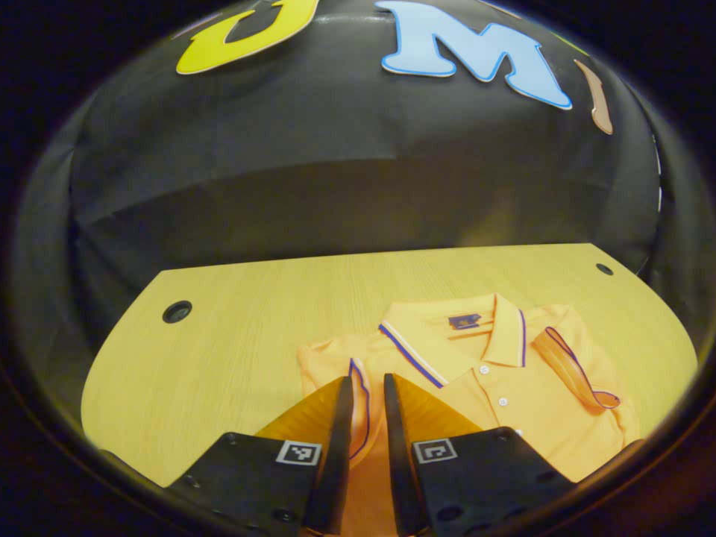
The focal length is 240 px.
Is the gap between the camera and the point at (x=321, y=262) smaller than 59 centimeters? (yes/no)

yes

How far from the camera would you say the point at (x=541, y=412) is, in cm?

13.1 centimeters

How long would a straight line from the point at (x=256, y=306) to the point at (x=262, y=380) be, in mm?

132 millimeters

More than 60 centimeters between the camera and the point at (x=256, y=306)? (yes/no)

no

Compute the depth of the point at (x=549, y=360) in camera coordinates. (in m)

0.179 meters

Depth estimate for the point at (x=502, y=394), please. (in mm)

162 millimeters

